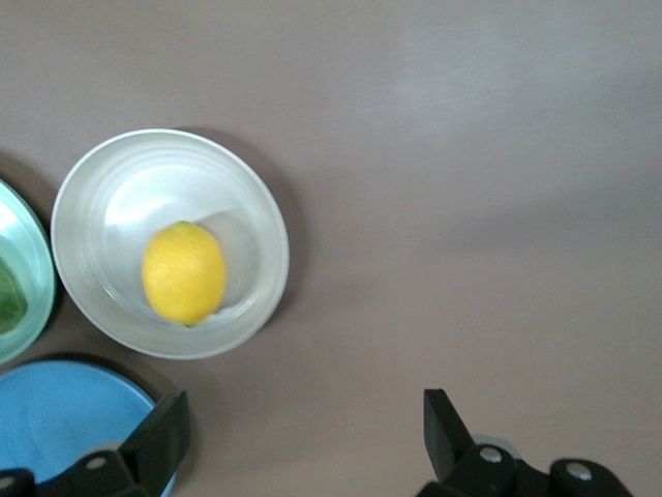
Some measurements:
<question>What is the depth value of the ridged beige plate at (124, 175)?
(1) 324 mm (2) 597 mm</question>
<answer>1</answer>
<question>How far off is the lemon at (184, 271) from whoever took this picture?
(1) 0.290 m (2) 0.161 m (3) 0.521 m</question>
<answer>1</answer>
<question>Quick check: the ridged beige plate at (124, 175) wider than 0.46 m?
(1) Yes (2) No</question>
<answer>2</answer>
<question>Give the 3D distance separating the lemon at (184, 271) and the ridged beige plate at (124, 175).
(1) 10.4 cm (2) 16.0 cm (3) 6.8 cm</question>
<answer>1</answer>
